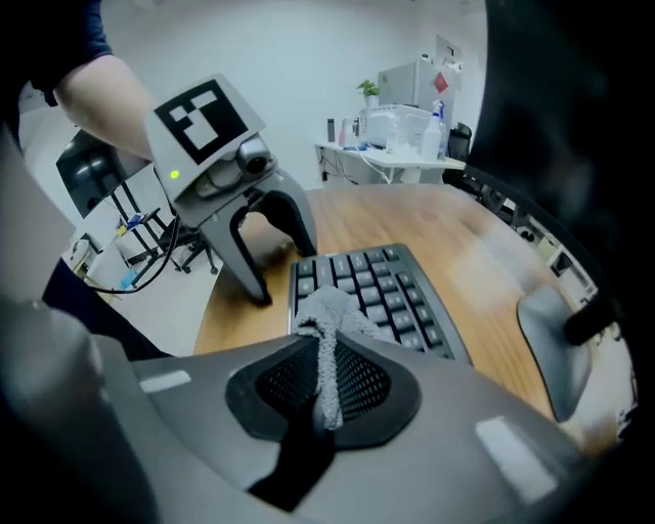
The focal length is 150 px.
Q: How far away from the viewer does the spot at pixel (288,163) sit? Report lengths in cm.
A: Approx. 145.3 cm
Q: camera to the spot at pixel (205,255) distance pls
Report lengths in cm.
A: Approx. 137.0 cm
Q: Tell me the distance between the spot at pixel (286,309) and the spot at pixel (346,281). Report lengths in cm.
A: Approx. 6.9 cm
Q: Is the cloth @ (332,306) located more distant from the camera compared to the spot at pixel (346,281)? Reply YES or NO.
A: NO
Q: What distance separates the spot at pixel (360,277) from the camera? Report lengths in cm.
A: Approx. 15.1 cm
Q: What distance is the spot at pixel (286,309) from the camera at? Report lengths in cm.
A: Approx. 15.3 cm
